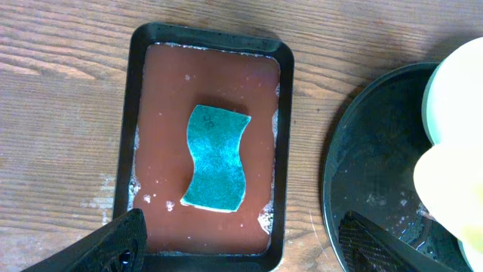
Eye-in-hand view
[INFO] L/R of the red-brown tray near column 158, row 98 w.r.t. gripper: Left.
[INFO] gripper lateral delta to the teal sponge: Left: 3.0 cm.
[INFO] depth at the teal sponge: 28.9 cm.
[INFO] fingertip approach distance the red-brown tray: 21.7 cm.
